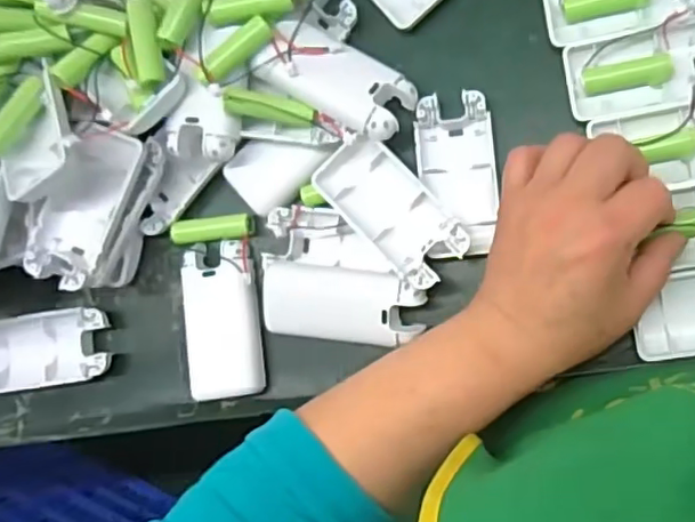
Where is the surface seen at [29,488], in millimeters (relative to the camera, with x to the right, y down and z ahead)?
(-493, 359, 1200)

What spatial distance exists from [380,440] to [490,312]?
0.267 feet

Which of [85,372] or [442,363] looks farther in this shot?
[85,372]

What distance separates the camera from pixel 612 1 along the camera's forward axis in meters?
0.36

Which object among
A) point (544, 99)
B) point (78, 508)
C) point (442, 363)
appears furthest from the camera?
point (78, 508)

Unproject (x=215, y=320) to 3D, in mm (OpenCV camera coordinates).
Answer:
(-76, 35, 430)

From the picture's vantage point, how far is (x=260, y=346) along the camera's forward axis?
1.401ft

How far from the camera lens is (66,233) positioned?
0.44 metres

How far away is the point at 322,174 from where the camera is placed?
0.40m

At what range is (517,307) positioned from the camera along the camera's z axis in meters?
0.33

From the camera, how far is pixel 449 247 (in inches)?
14.68

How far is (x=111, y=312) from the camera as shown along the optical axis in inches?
18.34

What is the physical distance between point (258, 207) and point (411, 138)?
102 millimetres

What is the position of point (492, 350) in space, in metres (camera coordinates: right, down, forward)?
(0.072, 0.043, 0.326)

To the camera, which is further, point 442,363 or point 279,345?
point 279,345

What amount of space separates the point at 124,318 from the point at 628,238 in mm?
319

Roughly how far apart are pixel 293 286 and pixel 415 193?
93 mm

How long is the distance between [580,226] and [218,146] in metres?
0.21

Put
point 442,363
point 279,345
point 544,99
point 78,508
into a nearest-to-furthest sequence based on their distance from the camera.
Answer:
point 442,363 < point 544,99 < point 279,345 < point 78,508

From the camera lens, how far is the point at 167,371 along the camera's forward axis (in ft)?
1.48

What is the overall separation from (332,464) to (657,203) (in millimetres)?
203

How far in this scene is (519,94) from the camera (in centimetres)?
39.2

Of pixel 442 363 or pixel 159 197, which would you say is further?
pixel 159 197
